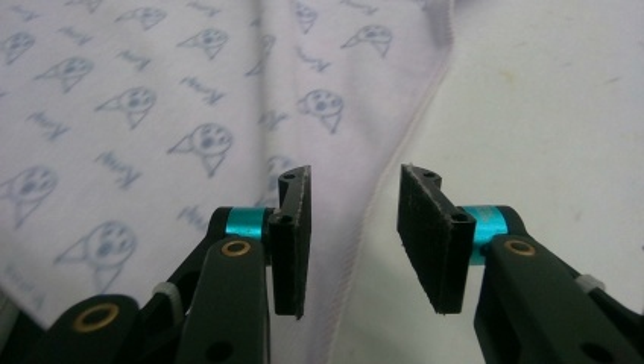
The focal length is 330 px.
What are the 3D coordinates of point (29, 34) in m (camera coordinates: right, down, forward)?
(-0.191, -0.097, 0.215)

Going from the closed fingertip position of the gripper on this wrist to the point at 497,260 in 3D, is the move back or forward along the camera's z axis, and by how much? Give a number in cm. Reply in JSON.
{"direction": "back", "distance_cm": 4.8}

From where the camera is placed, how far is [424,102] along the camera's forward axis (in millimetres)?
169

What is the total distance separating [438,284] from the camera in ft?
0.248

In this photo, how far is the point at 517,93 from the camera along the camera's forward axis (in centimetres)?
17.1

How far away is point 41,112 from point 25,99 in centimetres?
1.8

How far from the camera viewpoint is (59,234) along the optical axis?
0.441 ft

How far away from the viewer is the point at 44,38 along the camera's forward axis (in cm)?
21.1

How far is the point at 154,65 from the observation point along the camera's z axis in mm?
191

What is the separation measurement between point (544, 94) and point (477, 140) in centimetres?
5.1

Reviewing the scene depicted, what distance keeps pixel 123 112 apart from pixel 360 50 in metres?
0.134

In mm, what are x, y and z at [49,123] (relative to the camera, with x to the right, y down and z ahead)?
(-141, -30, 169)

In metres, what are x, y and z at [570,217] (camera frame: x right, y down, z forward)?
(0.100, 0.015, 0.132)

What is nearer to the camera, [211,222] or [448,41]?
[211,222]

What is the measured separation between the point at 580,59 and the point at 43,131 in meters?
0.291

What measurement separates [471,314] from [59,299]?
148 mm

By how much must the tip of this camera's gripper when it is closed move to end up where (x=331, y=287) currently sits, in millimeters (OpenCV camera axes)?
(-5, 32, 7)

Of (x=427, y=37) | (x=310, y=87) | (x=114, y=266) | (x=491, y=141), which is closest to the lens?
(x=114, y=266)

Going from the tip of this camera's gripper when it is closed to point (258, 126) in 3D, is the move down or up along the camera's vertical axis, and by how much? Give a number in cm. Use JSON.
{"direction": "up", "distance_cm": 3.4}

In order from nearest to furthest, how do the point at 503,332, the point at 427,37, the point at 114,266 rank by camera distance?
the point at 503,332 < the point at 114,266 < the point at 427,37

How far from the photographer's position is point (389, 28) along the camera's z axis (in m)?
0.205

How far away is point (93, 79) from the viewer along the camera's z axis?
7.38 inches

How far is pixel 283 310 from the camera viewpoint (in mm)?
77

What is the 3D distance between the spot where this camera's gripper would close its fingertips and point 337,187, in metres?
0.031

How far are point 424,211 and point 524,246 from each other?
0.023 meters

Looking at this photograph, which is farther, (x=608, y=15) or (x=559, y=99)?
(x=608, y=15)

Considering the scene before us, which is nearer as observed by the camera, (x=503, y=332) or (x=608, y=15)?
(x=503, y=332)
